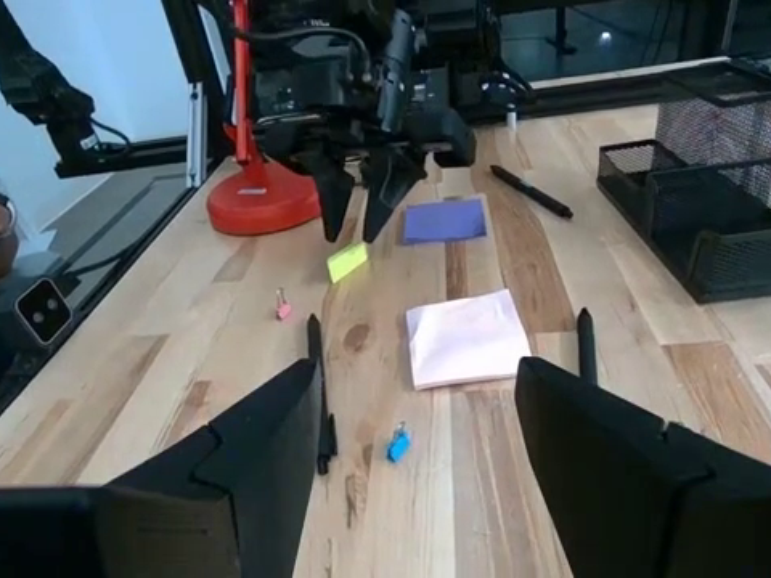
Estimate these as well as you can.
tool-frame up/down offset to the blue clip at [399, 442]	Down by 5.0 in.
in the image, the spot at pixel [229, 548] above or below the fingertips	Below.
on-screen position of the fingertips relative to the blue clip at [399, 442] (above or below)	Above.
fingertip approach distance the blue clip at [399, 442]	5.8 in.
